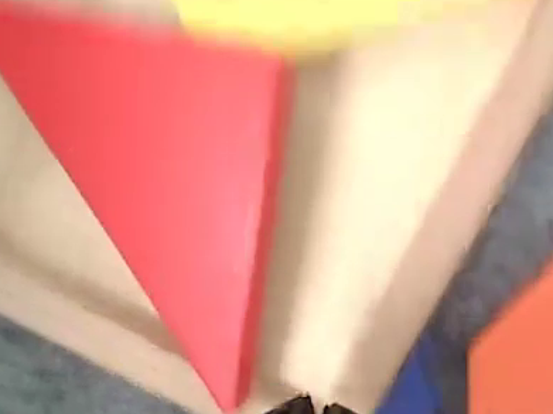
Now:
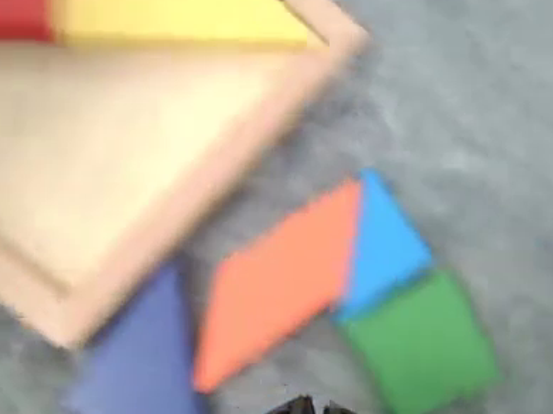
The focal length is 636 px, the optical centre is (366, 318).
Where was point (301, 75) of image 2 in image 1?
[547, 51]
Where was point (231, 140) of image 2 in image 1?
[456, 171]
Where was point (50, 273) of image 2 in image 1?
[269, 380]
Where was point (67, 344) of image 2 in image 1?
out of view
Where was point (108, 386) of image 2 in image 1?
out of view
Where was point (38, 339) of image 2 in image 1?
out of view
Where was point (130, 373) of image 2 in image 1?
out of view
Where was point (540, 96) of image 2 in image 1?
out of view
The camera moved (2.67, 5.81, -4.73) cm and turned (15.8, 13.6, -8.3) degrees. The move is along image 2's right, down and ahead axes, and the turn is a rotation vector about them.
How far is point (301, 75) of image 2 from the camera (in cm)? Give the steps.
Match in image 1: (547, 51)
Lens distortion: small
Corrected for the turn = (547, 51) rotated by (-15.8, -13.6, 8.3) degrees = (405, 262)
Disparity in y = 262 − 75 = 187 px
Pixels from centre = 262 − 318 = -56 px
Depth = (focal length × move down − pixels from centre × move ahead) ÷ disparity = (636 × 5.81 − (-56) × (-4.73)) ÷ 187 = (3695.16 − 264.88) ÷ 187 = 3430.28 ÷ 187 = 18.3 cm
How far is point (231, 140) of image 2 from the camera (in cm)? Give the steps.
Match in image 1: (456, 171)
Lens distortion: small
Corrected for the turn = (456, 171) rotated by (-15.8, -13.6, 8.3) degrees = (311, 353)
Disparity in y = 353 − 140 = 213 px
Pixels from centre = 353 − 318 = 35 px
Depth = (focal length × move down − pixels from centre × move ahead) ÷ disparity = (636 × 5.81 − 35 × (-4.73)) ÷ 213 = (3695.16 − (-165.55)) ÷ 213 = 3860.71 ÷ 213 = 18.1 cm
